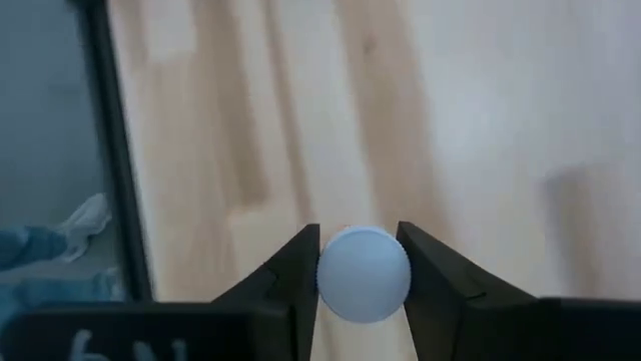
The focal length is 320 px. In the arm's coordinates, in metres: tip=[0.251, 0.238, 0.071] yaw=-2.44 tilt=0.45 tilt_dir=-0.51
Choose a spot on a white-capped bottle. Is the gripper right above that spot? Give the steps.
White-capped bottle: at (363, 273)
Spot straight below the gripper: (353, 237)
Offset right in the picture ≈ 0.003 m
Offset up in the picture ≈ -0.007 m
Picture right, in the arm's axes = (cos(yaw), sin(yaw)) = (cos(-2.44), sin(-2.44)) = (-0.764, -0.645)
Picture up, in the arm's axes = (-sin(yaw), cos(yaw)) = (0.645, -0.764)
Move = offset right × picture right + offset up × picture up = 0.003 × (-0.764, -0.645) + (-0.007) × (0.645, -0.764) = (-0.007, 0.003) m
Goal = tip + move = (0.251, 0.238) + (-0.007, 0.003) = (0.244, 0.241) m
Distance to move = √((-0.007)² + 0.003²) = 0.008 m
Lined up (within 0.02 m)? 0.008 < 0.02, so yes
